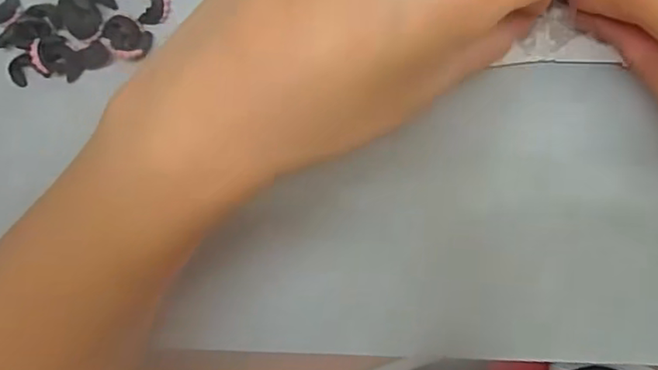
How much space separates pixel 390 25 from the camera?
135 mm

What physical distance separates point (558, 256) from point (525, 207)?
0.081 ft

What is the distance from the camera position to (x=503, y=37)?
0.605ft

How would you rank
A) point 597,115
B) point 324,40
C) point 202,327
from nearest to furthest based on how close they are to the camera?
point 324,40 → point 597,115 → point 202,327

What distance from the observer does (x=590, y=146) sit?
217 millimetres

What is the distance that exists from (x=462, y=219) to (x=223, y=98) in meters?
0.122

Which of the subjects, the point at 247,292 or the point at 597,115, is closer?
the point at 597,115

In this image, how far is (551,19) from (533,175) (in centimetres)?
6.2

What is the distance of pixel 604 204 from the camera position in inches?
8.64

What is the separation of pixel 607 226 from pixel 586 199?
1.4 cm

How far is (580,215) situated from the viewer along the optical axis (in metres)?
0.222

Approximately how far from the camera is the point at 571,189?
0.723 feet

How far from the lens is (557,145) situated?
219mm

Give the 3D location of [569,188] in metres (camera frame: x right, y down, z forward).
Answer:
(0.096, 0.001, 0.220)

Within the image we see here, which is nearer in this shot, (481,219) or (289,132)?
(289,132)

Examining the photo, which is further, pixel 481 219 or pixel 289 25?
pixel 481 219

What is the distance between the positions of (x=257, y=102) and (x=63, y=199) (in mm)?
75

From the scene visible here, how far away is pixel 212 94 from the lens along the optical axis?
156 millimetres

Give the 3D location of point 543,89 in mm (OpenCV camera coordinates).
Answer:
(85, -38, 216)

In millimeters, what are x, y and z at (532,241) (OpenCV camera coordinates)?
(82, 23, 226)

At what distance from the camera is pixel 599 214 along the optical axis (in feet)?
0.724

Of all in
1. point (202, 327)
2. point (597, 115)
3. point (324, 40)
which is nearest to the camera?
point (324, 40)

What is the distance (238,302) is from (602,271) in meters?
0.149
